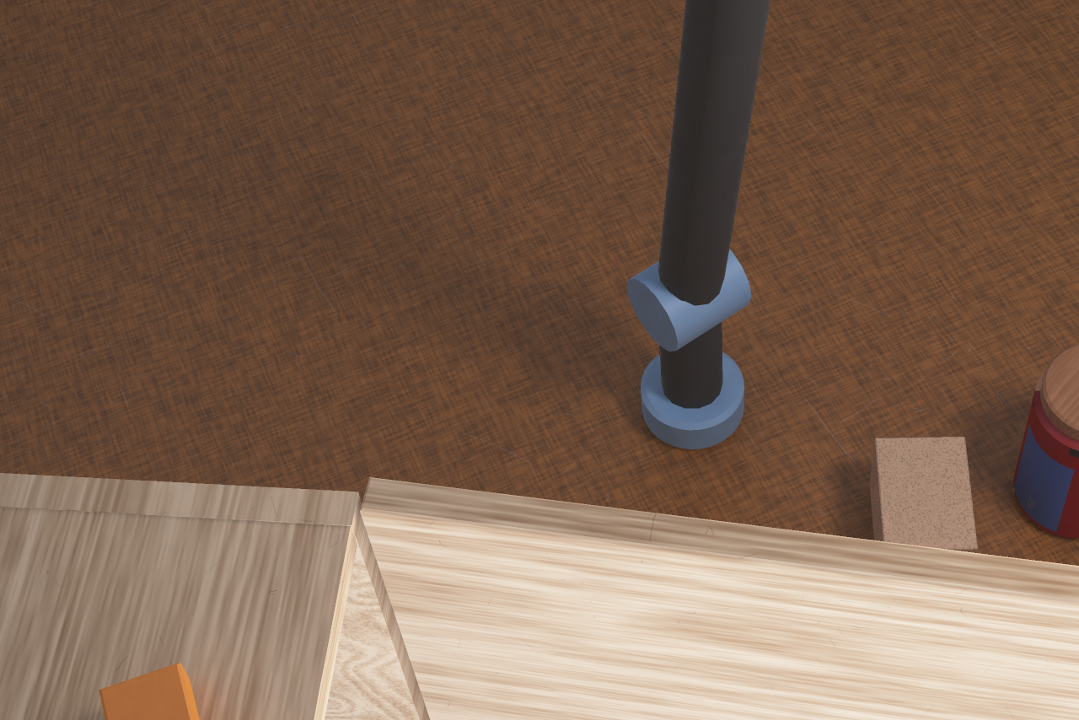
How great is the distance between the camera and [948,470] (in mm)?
1295

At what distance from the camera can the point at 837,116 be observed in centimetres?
157.2

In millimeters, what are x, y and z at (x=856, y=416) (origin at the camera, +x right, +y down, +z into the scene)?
(240, 43, 1402)

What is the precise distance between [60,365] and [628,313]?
0.460 meters

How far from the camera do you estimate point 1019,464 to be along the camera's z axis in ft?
4.331

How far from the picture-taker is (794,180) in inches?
60.52

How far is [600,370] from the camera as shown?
1.447 meters

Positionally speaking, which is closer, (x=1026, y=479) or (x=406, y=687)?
(x=406, y=687)

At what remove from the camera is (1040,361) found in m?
1.416

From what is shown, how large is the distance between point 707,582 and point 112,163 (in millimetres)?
1088

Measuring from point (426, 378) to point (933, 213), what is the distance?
1.419ft

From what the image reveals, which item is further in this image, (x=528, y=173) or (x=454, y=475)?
(x=528, y=173)

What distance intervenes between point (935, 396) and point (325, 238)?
51.6cm

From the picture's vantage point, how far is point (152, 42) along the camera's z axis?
169.4cm

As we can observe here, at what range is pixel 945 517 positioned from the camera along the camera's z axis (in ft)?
4.179

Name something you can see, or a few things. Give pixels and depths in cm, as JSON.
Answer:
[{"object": "box", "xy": [922, 493], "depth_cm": 128.6}]

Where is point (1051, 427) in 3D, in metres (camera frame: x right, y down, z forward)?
(0.343, 0.045, 1.241)

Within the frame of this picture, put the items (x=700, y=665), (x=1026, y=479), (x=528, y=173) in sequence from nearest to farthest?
(x=700, y=665)
(x=1026, y=479)
(x=528, y=173)
